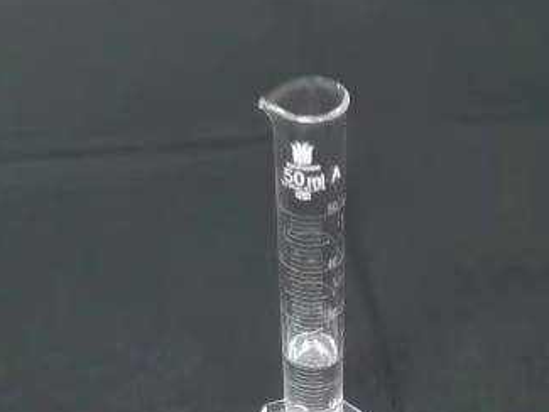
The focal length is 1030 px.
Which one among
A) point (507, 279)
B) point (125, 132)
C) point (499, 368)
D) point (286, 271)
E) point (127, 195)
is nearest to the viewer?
point (286, 271)

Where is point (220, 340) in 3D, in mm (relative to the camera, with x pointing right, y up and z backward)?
(-28, -71, -539)

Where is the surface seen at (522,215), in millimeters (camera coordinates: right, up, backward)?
(145, -5, -610)

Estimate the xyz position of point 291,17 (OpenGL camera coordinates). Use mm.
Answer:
(13, 146, -797)

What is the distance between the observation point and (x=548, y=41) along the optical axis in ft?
2.492

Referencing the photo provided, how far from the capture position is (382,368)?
0.521 meters

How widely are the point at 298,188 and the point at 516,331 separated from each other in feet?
0.717

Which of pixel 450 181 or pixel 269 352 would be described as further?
pixel 450 181

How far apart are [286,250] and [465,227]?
0.765 feet

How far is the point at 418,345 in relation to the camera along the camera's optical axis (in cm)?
53.4

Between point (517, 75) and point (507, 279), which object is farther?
point (517, 75)

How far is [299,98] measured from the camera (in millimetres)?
366

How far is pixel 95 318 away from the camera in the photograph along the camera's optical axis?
1.819 ft

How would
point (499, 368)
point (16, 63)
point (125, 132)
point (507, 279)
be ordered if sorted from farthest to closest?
point (16, 63)
point (125, 132)
point (507, 279)
point (499, 368)

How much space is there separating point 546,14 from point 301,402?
0.455 metres

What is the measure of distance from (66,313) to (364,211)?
18.5cm

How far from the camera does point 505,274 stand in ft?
1.878

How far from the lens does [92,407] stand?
0.506m

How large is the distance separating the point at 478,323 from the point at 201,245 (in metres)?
0.163

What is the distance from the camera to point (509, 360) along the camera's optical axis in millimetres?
524

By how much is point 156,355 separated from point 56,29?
0.357 metres

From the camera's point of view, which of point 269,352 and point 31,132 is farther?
point 31,132

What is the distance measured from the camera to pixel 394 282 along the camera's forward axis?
569 millimetres
